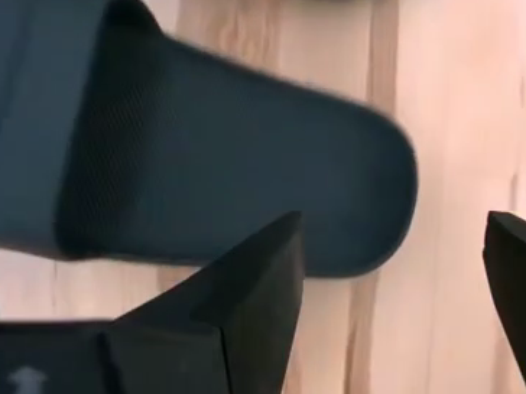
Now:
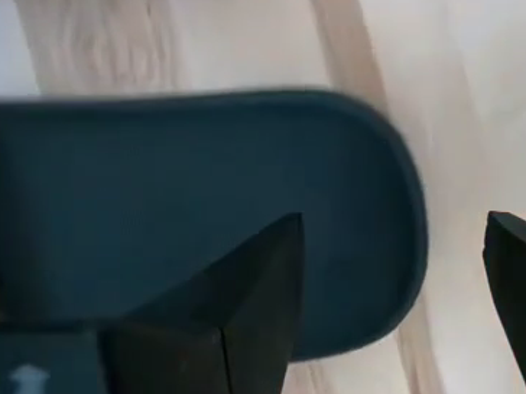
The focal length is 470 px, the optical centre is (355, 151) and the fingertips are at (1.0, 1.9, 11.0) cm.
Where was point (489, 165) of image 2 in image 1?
[444, 204]
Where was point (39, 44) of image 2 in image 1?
[186, 14]
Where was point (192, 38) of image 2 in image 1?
[288, 50]
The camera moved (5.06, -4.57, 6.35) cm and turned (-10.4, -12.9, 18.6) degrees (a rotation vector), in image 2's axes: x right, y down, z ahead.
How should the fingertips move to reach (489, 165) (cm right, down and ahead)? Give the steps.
Match in image 1: (444, 204)
Lens distortion: small
With the camera's turn undone = (444, 204) rotated by (10.4, 12.9, -18.6) degrees = (558, 69)
Parallax in y = 69 - 165 = -96 px
Pixels from centre = 69 - 151 = -82 px
Depth = (focal length × move down - pixels from centre × move ahead) / parallax = (470 × (-4.57) - (-82) × 6.35) / (-96) = (-2147.9 - (-520.7)) / (-96) = -1627.2 / (-96) = 16.9 cm
Right of the camera = (x - centre x) × depth / focal length = (489 - 355) × 16.9 / 470 = 4.8 cm
Down from the camera = (y - centre y) × depth / focal length = (165 - 151) × 16.9 / 470 = 0.5 cm
From the fingertips = (right, down, depth) - fingertips = (4.8, 0.5, 16.9) - (1.0, 1.9, 11.0) = (3.8, -1.4, 5.9) cm
Between the fingers? no
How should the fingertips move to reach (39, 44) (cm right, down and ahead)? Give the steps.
Match in image 1: (186, 14)
Lens distortion: small
With the camera's turn undone = (186, 14) rotated by (10.4, 12.9, -18.6) degrees = (243, -25)
Parallax in x = 243 - 39 = 204 px
Pixels from centre = 243 - 355 = -112 px
Depth = (focal length × move right - pixels from centre × move ahead) / parallax = (470 × 5.06 - (-112) × 6.35) / 204 = (2378.2 - (-711.2)) / 204 = 3089.4 / 204 = 15.1 cm
Right of the camera ≈ -10.3 cm
Down from the camera ≈ -3.5 cm
From the fingertips = (right, down, depth) - fingertips = (-10.3, -3.5, 15.1) - (1.0, 1.9, 11.0) = (-11.3, -5.4, 4.1) cm
Between the fingers? no
